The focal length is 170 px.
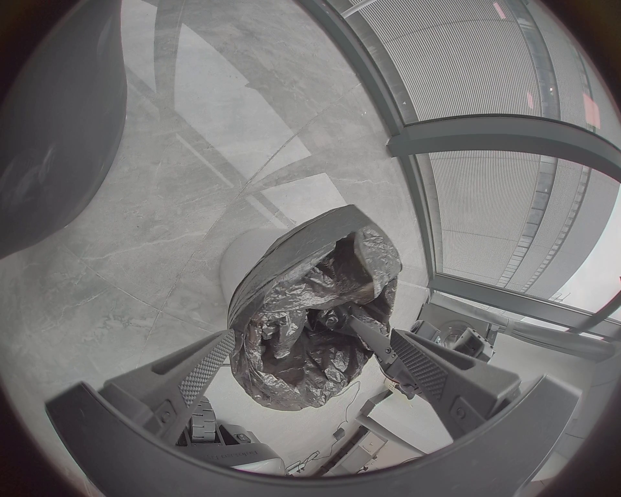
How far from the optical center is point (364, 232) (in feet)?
0.442

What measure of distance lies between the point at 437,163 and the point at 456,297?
149.4 cm

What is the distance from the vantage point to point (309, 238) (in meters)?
0.111

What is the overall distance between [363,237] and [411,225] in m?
0.933

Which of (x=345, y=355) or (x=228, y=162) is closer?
(x=345, y=355)

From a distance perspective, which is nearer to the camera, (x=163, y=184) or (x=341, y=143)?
(x=163, y=184)

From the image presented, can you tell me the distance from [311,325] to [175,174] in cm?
33.8

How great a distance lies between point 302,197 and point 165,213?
0.288 meters

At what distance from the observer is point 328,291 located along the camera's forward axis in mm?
117

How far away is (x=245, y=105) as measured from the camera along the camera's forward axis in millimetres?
259

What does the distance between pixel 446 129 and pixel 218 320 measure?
36.14 inches

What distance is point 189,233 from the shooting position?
0.833 feet

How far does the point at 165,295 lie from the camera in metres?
0.238

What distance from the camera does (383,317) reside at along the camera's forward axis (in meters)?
0.234

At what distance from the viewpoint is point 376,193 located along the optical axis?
0.591m

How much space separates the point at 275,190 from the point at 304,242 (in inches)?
10.78

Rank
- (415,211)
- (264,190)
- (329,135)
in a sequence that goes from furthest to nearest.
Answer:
(415,211)
(329,135)
(264,190)

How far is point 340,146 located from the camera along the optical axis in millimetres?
438

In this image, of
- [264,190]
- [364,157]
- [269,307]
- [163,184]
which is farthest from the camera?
[364,157]

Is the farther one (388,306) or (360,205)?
(360,205)

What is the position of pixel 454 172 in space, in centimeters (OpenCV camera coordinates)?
(69.9, -37.4, 61.2)

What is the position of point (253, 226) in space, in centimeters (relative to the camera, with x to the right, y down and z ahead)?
(-11.7, -4.6, 32.9)

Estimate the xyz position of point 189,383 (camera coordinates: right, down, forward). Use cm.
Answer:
(-4.6, 5.1, 4.4)
